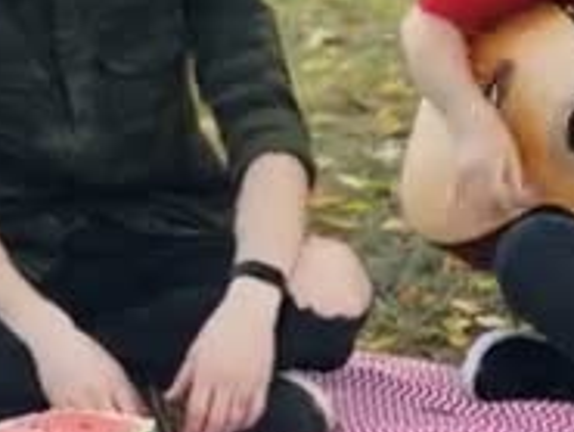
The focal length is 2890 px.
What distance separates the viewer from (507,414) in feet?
17.2

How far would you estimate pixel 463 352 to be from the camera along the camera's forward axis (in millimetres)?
5805

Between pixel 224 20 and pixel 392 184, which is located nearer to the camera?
pixel 224 20

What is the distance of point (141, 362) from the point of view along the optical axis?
509 centimetres

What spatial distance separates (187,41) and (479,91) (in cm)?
61

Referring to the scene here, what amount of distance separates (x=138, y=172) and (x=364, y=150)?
2176 millimetres

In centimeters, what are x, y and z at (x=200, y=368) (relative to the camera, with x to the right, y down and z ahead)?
(-14, 25, 480)

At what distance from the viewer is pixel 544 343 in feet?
17.6

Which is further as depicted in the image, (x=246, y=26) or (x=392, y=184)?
(x=392, y=184)

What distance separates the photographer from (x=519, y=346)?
5.36 metres

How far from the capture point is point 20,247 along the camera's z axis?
5.13 m

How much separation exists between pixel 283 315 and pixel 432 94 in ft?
2.02

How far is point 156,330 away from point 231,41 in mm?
523

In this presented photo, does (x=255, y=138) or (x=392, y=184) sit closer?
(x=255, y=138)

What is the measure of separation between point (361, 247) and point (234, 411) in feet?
5.41

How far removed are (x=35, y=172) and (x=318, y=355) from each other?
1.96ft

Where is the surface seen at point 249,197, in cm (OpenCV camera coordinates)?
(-6, -3, 496)

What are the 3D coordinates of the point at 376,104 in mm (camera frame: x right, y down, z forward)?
(237, -295, 7667)

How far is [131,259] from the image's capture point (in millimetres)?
5143

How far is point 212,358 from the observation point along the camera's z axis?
4794mm

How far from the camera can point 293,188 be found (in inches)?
196
